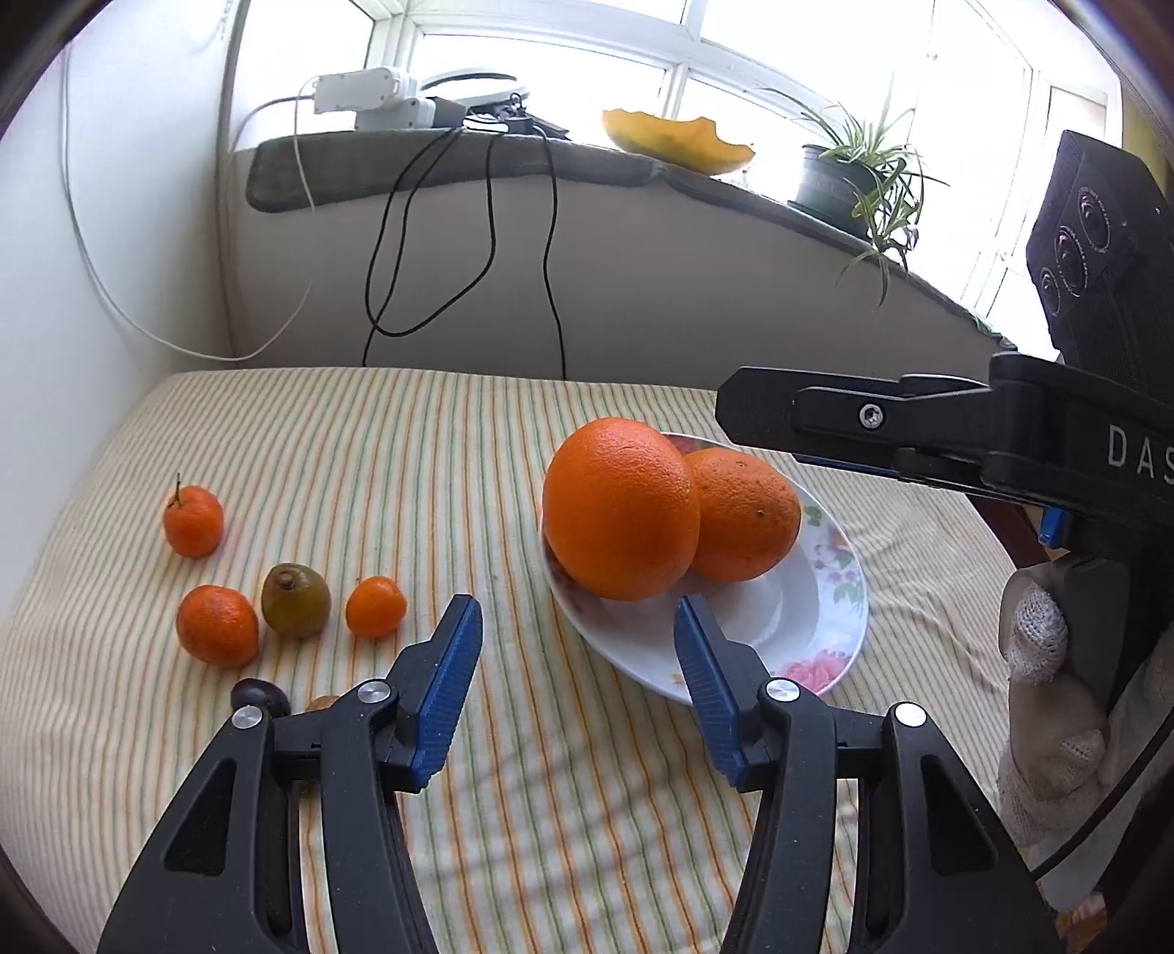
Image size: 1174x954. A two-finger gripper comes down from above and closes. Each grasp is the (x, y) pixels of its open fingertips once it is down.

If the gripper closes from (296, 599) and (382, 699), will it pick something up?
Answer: No

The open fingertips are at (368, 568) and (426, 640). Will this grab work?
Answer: Yes

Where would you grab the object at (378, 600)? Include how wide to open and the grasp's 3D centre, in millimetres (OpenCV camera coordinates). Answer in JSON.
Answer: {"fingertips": [[340, 569], [426, 660]], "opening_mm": 63, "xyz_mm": [-87, 54, 178]}

